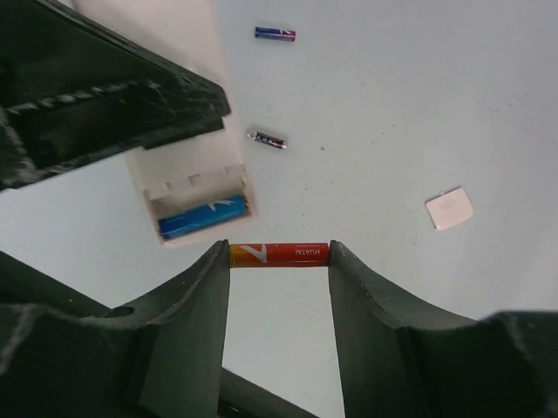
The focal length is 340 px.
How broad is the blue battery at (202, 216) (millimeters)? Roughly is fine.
About 10 mm.
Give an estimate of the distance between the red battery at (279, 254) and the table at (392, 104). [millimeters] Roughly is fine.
About 295 mm.
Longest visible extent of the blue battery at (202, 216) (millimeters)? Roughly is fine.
About 43 mm.
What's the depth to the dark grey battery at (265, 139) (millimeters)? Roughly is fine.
About 348 mm.
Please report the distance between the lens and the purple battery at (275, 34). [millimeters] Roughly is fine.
About 355 mm.
